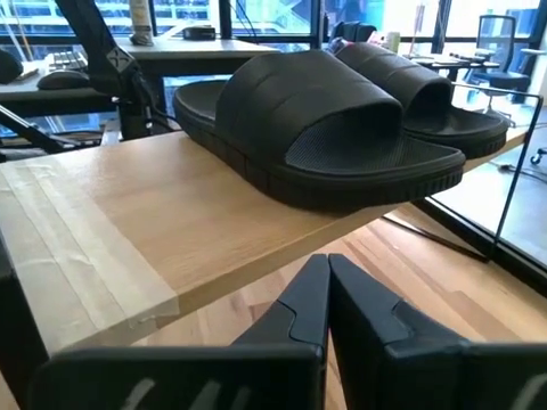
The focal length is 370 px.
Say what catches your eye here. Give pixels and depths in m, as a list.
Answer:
- wooden worktop [437,279]: 0.376 m
- shelf [96,244]: 0.170 m

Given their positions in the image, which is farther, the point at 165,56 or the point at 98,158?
the point at 165,56

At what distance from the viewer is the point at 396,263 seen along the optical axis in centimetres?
40.0

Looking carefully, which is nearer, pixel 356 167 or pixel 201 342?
pixel 356 167

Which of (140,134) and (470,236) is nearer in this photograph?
(470,236)

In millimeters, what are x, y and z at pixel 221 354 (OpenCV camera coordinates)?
(-5, 14, 35)

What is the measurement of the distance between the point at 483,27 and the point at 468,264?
15.114ft

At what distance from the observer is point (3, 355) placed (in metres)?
0.10

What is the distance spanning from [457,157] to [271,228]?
0.330 ft

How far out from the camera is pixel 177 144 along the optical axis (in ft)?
0.96

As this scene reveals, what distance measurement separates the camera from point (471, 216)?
0.46 metres

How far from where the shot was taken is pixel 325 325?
66mm

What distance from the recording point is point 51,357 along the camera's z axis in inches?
4.55

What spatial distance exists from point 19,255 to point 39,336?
6.8 centimetres

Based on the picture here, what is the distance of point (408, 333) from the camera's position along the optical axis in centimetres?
6.1

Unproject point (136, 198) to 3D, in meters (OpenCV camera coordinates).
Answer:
(-0.076, -0.003, 0.211)

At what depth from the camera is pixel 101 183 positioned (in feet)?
0.75

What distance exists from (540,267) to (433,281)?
11.1 cm
